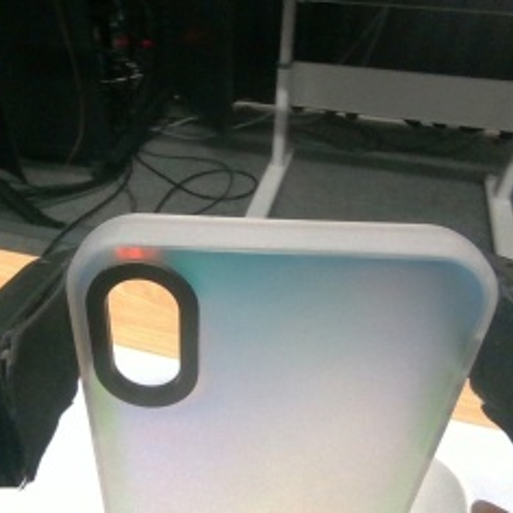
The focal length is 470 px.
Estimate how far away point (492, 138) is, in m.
1.908
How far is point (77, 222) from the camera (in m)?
1.538
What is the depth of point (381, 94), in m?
1.475
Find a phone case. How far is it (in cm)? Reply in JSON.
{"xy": [335, 311], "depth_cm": 7.3}
